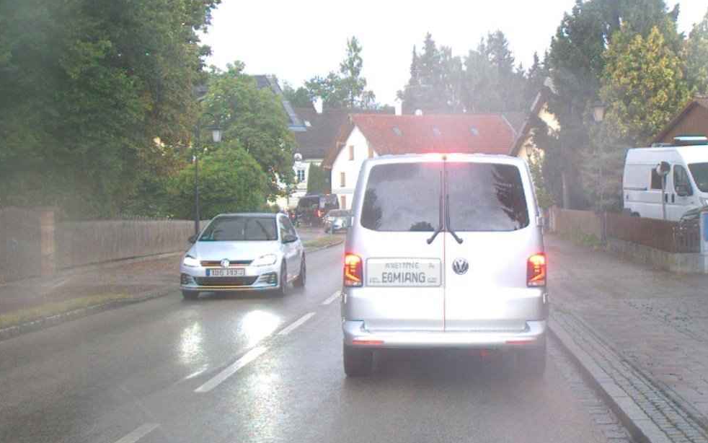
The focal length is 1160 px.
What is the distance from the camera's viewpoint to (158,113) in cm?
3218

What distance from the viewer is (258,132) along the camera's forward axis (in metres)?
63.2

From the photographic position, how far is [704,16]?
3886 cm

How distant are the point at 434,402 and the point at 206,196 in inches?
1856

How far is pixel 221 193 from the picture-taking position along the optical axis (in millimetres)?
56041

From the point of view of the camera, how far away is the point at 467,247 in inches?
387

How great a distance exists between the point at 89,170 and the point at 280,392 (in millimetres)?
21204

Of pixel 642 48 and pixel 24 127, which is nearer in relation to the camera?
pixel 24 127

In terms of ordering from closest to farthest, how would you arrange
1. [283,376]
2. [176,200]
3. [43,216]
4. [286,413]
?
[286,413] < [283,376] < [43,216] < [176,200]

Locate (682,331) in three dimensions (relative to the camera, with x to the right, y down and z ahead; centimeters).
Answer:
(374, 119, 1305)

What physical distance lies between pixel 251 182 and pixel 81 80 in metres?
30.8

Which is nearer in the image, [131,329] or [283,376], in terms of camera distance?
[283,376]

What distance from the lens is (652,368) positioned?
10194 mm

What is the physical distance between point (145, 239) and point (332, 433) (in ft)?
87.3

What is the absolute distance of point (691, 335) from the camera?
1241 cm

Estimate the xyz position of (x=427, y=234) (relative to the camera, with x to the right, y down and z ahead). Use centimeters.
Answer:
(63, 11, 984)

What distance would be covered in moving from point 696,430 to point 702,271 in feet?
55.9

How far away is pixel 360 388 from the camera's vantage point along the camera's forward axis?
9.92 metres

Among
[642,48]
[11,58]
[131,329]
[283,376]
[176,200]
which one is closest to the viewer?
[283,376]

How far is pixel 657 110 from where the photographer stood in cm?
3684

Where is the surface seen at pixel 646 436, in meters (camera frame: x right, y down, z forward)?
(1.92, 1.35, 7.57)

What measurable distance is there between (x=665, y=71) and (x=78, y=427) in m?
31.8

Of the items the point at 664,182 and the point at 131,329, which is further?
the point at 664,182
